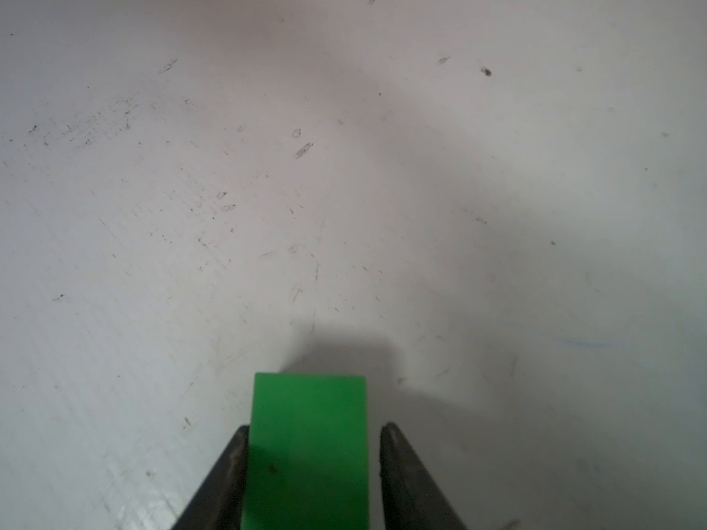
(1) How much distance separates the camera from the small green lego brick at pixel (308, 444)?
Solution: 8.1 cm.
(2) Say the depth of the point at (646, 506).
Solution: 11.4 cm.
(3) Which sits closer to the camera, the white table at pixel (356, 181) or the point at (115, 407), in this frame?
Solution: The point at (115, 407).
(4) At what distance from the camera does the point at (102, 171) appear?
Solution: 13.7 cm.
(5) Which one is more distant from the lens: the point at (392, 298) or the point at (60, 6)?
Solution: The point at (60, 6).
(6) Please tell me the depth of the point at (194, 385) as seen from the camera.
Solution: 11.0 cm.
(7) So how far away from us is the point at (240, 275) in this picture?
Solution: 12.6 cm.
